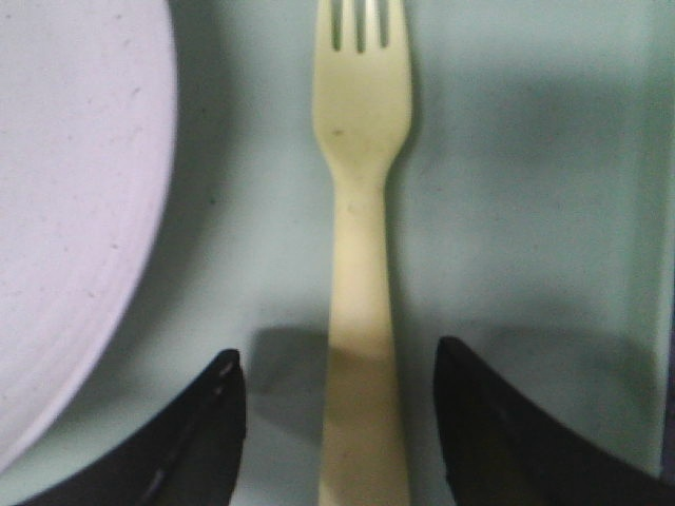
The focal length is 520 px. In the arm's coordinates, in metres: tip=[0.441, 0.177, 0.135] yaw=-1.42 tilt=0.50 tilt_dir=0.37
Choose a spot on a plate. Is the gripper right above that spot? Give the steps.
Plate: pixel (75, 199)
Going straight down, the gripper lands at: (350, 379)
Gap right in the picture ≈ -0.071 m
Gap up in the picture ≈ 0.046 m
Picture right, in the arm's axes = (cos(yaw), sin(yaw)) = (cos(-1.42), sin(-1.42)) = (0.150, -0.989)
Picture up, in the arm's axes = (-sin(yaw), cos(yaw)) = (0.989, 0.150)
Move = gap right × picture right + gap up × picture up = -0.071 × (0.150, -0.989) + 0.046 × (0.989, 0.150) = (0.035, 0.077) m
Goal = tip + move = (0.441, 0.177) + (0.035, 0.077) = (0.476, 0.254) m
Distance to move = √(0.035² + 0.077²) = 0.085 m
Lined up (within 0.02 m)? 0.085 ≥ 0.02, so no
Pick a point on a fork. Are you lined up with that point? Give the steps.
Fork: pixel (363, 264)
Going straight down, the gripper lands at: (350, 379)
Gap right in the picture ≈ 0.004 m
Gap up in the picture ≈ 0.027 m
Picture right, in the arm's axes = (cos(yaw), sin(yaw)) = (cos(-1.42), sin(-1.42)) = (0.150, -0.989)
Picture up, in the arm's axes = (-sin(yaw), cos(yaw)) = (0.989, 0.150)
Move = gap right × picture right + gap up × picture up = 0.004 × (0.150, -0.989) + 0.027 × (0.989, 0.150) = (0.027, 0.000) m
Goal = tip + move = (0.441, 0.177) + (0.027, 0.000) = (0.468, 0.177) m
Distance to move = √(0.027² + 0.000²) = 0.027 m
Lined up (within 0.02 m)? 0.027 ≥ 0.02, so no
